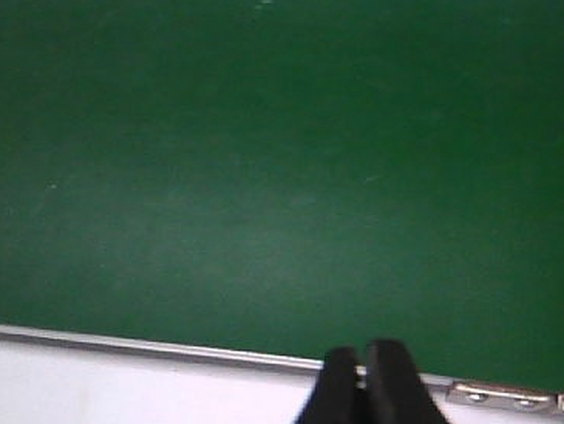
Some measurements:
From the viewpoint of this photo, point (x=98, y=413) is 32.7 cm away.
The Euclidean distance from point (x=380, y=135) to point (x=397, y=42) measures 3.7 cm.
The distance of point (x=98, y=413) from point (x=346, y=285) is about 13.4 cm.
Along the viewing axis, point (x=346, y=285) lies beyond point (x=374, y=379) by 15.6 cm.
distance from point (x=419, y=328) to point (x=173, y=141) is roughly 11.0 cm
